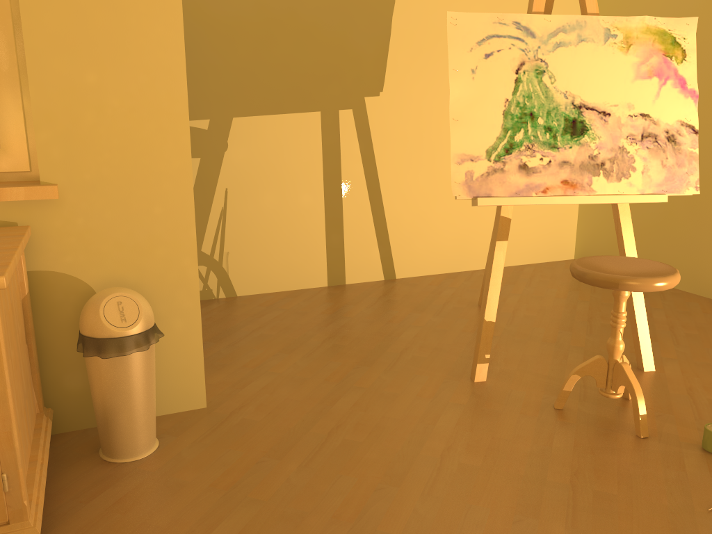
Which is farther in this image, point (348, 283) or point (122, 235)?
point (348, 283)

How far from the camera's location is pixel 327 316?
10.9 ft

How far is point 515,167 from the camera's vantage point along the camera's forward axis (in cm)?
242

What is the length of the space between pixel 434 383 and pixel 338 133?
182 cm

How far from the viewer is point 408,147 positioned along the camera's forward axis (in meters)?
3.92

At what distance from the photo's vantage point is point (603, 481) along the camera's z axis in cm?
182

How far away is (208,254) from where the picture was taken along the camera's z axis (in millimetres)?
3568

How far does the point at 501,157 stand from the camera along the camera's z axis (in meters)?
2.41

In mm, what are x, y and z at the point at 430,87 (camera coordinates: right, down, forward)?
(468, -1135, 3893)

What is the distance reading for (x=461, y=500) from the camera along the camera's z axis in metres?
1.72

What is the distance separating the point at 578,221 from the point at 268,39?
2.61 m

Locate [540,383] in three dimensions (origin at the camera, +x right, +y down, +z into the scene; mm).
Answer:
(745, 470, 2488)

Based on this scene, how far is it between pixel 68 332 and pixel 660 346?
253cm

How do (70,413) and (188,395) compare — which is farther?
(188,395)

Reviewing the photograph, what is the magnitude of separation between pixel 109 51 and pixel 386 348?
1.68 m

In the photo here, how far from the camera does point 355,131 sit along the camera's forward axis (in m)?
3.76

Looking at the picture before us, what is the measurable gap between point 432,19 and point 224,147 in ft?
4.96

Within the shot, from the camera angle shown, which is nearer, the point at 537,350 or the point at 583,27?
the point at 583,27

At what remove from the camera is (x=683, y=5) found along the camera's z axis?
364cm

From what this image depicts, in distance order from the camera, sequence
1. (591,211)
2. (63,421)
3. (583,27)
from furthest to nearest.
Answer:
(591,211) → (583,27) → (63,421)

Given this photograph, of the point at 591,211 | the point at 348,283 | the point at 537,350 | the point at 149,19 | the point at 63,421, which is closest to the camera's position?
the point at 149,19

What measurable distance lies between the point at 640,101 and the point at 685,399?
1.19m

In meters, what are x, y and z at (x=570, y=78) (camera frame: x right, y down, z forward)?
(0.85, -0.75, 2.45)
